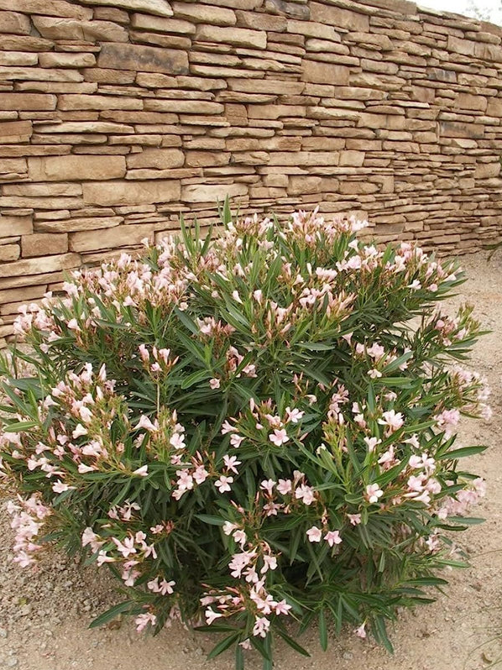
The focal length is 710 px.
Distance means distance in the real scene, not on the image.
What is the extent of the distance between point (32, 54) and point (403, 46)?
3.29 metres

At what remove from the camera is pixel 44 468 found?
1.76 m

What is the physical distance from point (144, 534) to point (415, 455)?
2.34ft

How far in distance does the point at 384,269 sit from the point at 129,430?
88 centimetres

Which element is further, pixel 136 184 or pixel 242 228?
pixel 136 184

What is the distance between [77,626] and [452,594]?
1.23 m

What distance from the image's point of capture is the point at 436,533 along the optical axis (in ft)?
7.31

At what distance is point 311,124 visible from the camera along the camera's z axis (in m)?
5.19

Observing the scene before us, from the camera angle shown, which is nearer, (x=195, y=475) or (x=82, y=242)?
(x=195, y=475)

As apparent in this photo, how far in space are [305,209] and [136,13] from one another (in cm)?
187

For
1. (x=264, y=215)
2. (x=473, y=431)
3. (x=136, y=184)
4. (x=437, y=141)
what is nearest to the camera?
(x=473, y=431)

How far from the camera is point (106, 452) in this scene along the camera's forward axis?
161 cm

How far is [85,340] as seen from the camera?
196 cm

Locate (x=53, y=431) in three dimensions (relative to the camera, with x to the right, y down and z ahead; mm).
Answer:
(-521, 256, 1851)

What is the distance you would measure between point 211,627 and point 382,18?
16.3ft

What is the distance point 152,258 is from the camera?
2416 mm

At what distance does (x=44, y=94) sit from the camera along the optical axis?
375 cm

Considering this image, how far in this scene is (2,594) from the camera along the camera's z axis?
7.32 ft

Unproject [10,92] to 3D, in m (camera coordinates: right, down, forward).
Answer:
(-1.22, -1.23, 3.63)

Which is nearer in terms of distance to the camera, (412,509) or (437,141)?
(412,509)

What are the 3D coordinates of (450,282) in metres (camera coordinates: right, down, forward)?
(0.61, -0.16, 2.18)

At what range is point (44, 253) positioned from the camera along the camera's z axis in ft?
13.0

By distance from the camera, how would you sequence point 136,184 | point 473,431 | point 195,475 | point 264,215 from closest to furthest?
1. point 195,475
2. point 473,431
3. point 136,184
4. point 264,215
